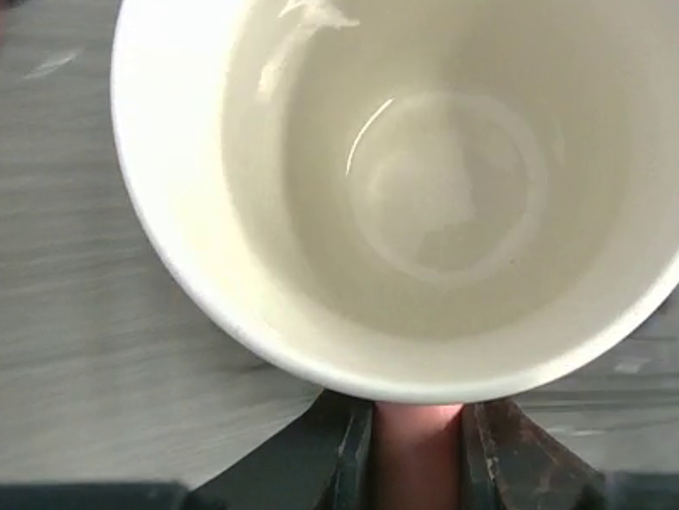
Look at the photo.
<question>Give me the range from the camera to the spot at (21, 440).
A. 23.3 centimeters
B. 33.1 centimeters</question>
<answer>B</answer>
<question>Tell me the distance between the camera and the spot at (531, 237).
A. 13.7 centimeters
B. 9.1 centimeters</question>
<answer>A</answer>
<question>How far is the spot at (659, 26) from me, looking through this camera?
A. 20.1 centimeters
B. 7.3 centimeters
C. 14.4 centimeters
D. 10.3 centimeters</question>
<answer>D</answer>
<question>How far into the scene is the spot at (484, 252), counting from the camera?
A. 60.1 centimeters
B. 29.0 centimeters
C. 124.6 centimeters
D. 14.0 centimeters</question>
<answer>D</answer>
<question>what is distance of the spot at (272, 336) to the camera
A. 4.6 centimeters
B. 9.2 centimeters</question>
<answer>B</answer>
